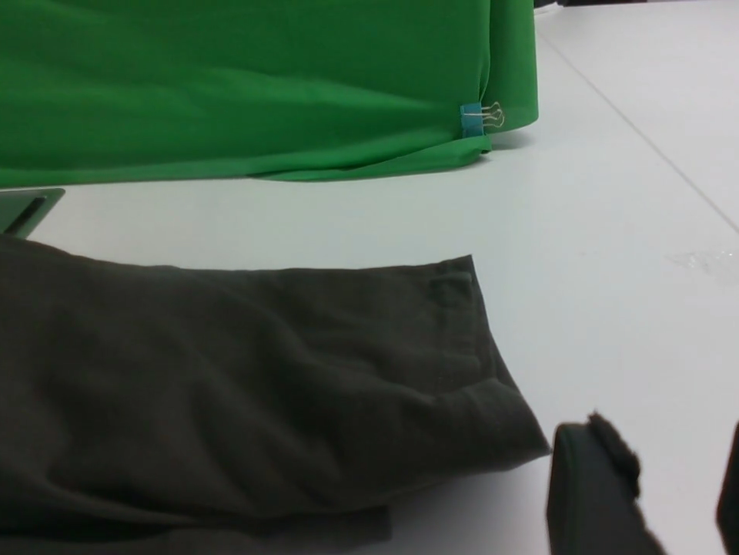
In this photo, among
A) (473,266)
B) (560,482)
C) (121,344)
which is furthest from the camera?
(473,266)

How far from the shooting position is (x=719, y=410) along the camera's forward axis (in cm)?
36.4

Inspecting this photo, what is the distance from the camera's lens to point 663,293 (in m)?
0.463

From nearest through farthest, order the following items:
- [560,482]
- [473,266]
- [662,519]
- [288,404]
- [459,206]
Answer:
[560,482]
[662,519]
[288,404]
[473,266]
[459,206]

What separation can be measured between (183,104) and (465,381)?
42.1cm

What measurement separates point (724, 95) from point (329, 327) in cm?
62.9

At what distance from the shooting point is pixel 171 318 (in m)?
0.443

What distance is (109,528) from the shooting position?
1.020ft

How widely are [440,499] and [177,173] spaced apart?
0.462 m

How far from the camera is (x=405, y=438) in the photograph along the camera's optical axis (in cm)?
30.8

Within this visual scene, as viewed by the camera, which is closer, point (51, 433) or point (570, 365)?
point (51, 433)

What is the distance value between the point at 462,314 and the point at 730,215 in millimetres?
268

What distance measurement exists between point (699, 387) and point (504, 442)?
0.493 ft

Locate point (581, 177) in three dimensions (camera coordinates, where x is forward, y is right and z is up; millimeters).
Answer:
(634, 194, 92)

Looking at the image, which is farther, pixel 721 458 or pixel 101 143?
pixel 101 143

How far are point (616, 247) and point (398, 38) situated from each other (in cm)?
27.6

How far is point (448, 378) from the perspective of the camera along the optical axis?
38.1 cm

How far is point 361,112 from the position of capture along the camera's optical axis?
0.664 m

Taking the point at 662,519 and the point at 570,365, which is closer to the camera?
the point at 662,519

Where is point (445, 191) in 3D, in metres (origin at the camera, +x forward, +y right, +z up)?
(0.624, 0.068, 0.077)

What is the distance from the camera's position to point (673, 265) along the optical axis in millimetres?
492

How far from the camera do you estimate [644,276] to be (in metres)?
0.482

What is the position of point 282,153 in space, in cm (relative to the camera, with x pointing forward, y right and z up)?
(68.3, -8.3, 12.0)
